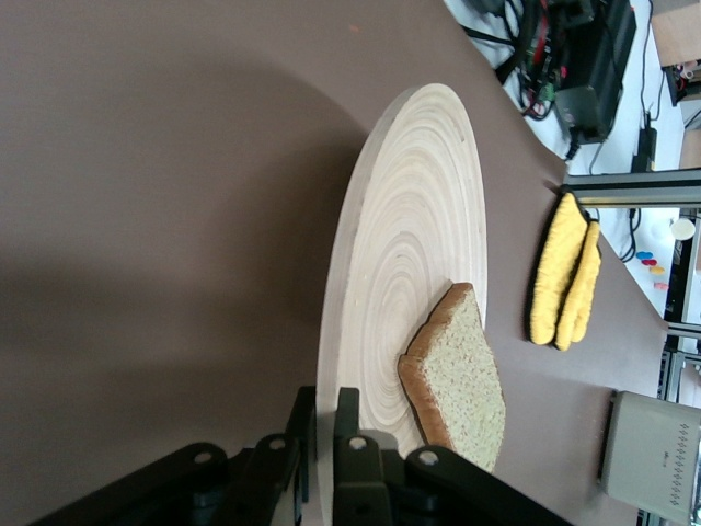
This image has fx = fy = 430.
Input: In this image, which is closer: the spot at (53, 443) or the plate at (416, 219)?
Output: the spot at (53, 443)
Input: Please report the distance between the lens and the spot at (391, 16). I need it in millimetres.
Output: 350 millimetres
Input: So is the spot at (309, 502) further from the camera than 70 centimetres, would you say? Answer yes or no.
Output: no
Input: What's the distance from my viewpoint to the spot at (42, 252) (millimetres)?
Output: 193 millimetres
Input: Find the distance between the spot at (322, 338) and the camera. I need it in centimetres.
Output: 15.5 centimetres
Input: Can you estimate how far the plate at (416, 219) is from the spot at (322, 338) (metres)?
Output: 0.154 metres
